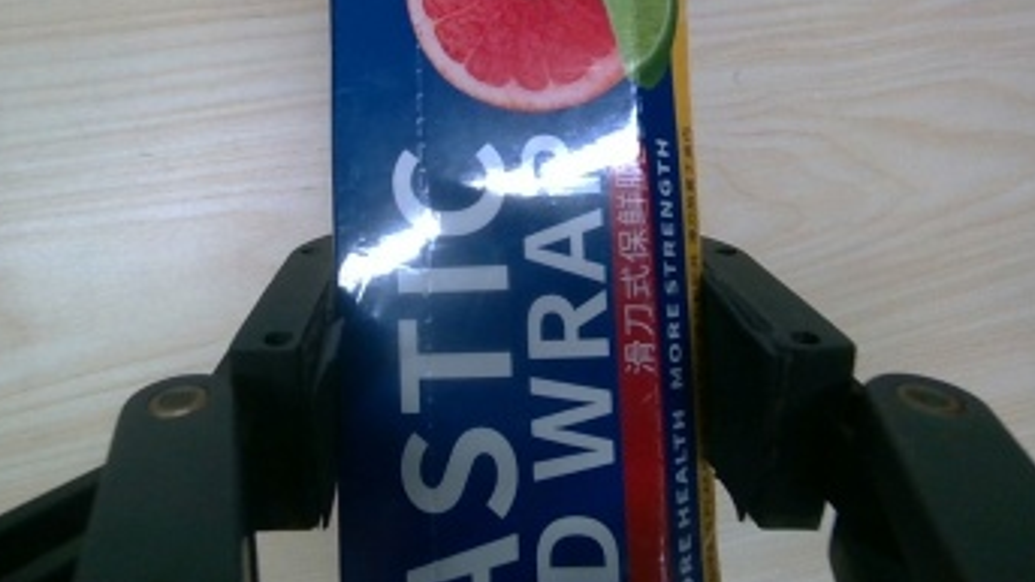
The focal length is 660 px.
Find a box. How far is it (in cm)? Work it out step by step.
Location: (526, 483)
Edges: (335, 243), (694, 237)
Size in pixels = sqrt((694 - 335)^2 + (243 - 237)^2) = 359 px
Actual size: about 4.2 cm
Depth = focal length * actual size / size in pixels = 660 * 4.2 / 359 = 7.7 cm
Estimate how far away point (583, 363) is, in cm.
7.5
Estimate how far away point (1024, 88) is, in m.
0.214
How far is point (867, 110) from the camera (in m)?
0.207
